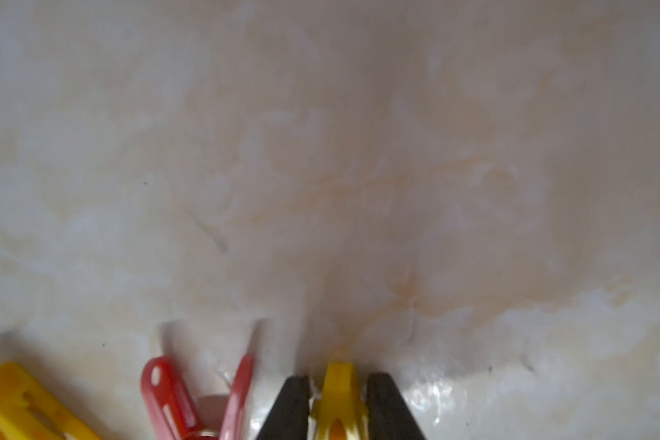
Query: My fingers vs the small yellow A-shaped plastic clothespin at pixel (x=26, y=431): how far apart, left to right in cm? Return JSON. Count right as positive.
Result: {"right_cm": -9.0}
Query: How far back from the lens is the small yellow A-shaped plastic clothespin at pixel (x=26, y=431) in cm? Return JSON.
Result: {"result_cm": 9.1}
